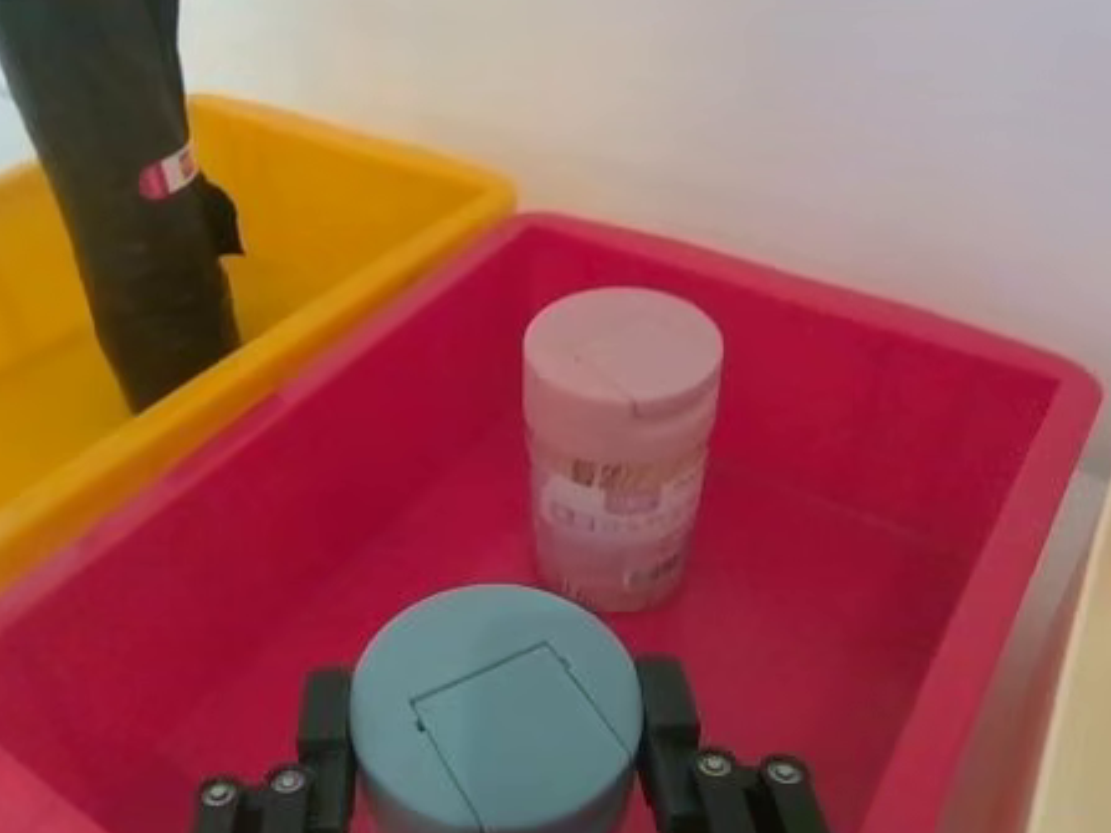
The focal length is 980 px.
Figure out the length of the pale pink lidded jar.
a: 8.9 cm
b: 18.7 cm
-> a
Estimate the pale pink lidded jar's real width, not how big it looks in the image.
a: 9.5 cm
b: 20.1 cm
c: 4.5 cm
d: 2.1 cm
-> c
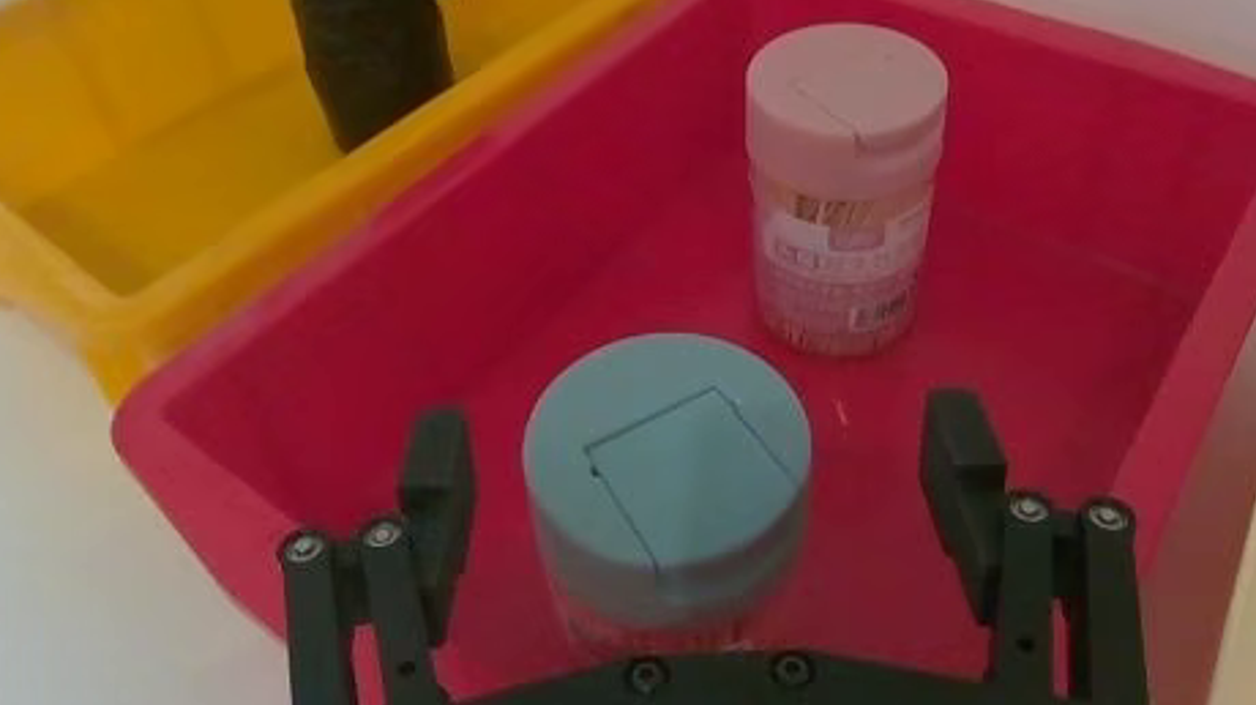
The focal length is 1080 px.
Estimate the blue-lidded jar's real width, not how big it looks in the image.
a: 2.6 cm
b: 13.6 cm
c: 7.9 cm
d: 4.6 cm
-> d
